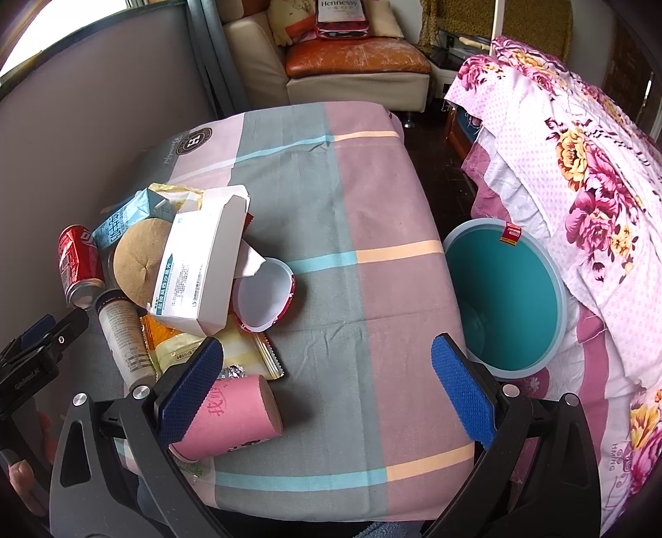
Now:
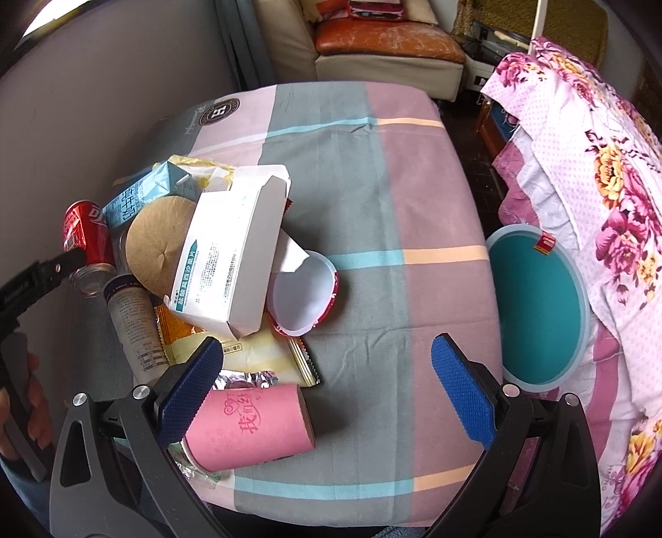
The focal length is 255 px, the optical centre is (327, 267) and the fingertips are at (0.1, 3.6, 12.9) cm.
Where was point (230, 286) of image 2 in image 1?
[199, 289]
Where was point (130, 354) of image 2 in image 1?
[118, 358]
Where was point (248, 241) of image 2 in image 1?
[213, 251]
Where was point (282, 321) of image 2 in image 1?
[246, 320]
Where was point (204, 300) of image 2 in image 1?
[178, 303]
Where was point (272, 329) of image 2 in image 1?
[238, 328]
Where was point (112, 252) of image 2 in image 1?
[102, 271]
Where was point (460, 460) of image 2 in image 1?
[432, 448]
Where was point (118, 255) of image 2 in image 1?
[107, 273]
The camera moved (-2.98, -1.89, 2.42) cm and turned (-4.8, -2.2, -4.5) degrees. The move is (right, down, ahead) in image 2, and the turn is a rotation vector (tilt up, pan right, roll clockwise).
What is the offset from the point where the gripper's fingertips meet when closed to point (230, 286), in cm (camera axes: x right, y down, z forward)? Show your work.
Match in image 1: (199, 289)
Lens distortion: small
Without the rotation = (199, 289) rotated by (4.8, 2.2, 4.5) degrees = (211, 258)
Disparity in y = 258 − 286 = -28 px
Pixels from centre = 258 − 267 = -9 px
Depth = (focal length × move down − pixels from centre × move ahead) / disparity = (255 × (-1.89) − (-9) × 2.42) / (-28) = (-481.95 − (-21.78)) / (-28) = -460.17 / (-28) = 16.4 cm
Right of the camera ≈ -6.5 cm
Down from the camera ≈ 1.3 cm
Offset = (right, down, depth) − fingertips = (-6.5, 1.3, 16.4) − (0.1, 3.6, 12.9) = (-6.6, -2.3, 3.5) cm
Between the fingers? no
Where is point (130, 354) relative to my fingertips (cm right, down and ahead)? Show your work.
Match in image 1: (118, 358)
Lens distortion: large, but it mostly cancels out here
Without the rotation = (118, 358) rotated by (4.8, 2.2, 4.5) degrees = (133, 317)
Disparity in y = 317 − 354 = -37 px
Pixels from centre = 317 − 267 = 50 px
Depth = (focal length × move down − pixels from centre × move ahead) / disparity = (255 × (-1.89) − 50 × 2.42) / (-37) = (-481.95 − 121) / (-37) = -602.95 / (-37) = 16.3 cm
Right of the camera ≈ -17.1 cm
Down from the camera ≈ 7.6 cm
Offset = (right, down, depth) − fingertips = (-17.1, 7.6, 16.3) − (0.1, 3.6, 12.9) = (-17.2, 4.0, 3.4) cm
Between the fingers? no
